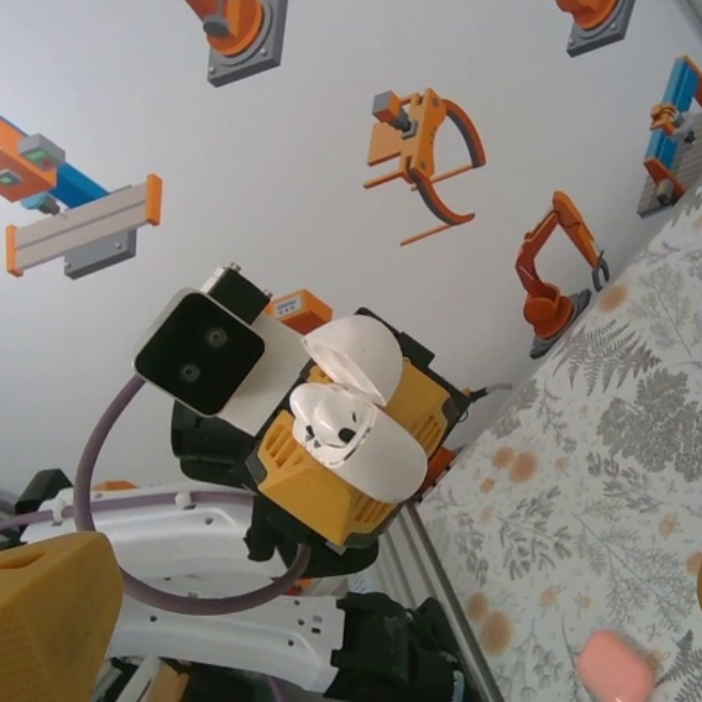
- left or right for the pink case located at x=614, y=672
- right
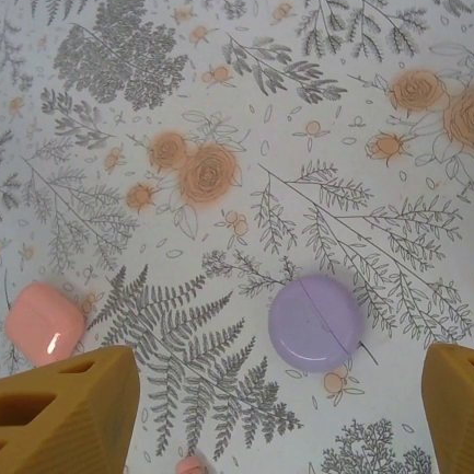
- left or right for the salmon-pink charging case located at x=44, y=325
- left
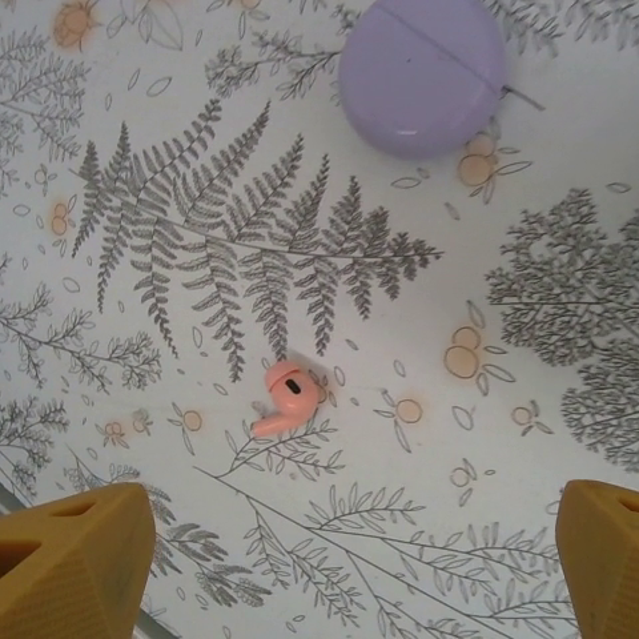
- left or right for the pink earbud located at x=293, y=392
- left
